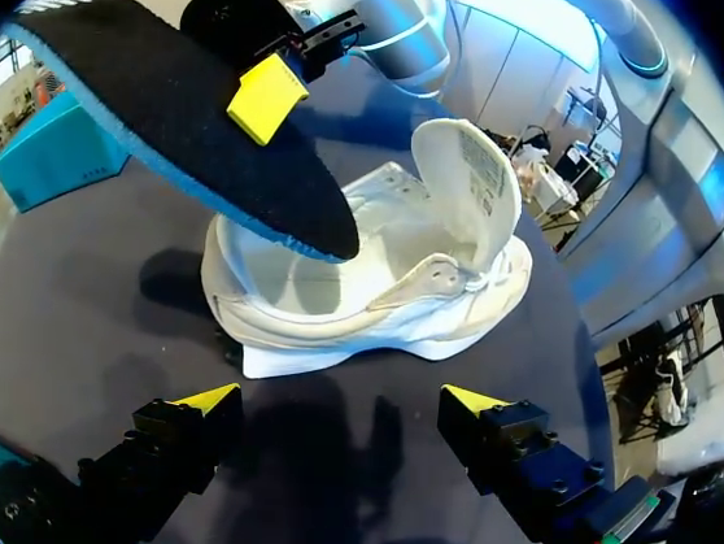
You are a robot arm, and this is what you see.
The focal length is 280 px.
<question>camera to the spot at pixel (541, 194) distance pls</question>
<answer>roughly 180.8 cm</answer>
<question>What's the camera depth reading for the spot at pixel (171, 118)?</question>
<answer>roughly 4.7 cm</answer>
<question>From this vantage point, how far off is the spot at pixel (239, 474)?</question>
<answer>roughly 14.2 cm</answer>
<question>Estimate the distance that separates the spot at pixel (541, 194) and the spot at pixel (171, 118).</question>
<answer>roughly 239.2 cm</answer>
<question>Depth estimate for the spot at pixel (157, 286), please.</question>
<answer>roughly 20.4 cm</answer>
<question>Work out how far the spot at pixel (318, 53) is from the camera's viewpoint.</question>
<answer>roughly 13.0 cm</answer>
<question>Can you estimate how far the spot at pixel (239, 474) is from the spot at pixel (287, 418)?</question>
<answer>roughly 5.9 cm</answer>
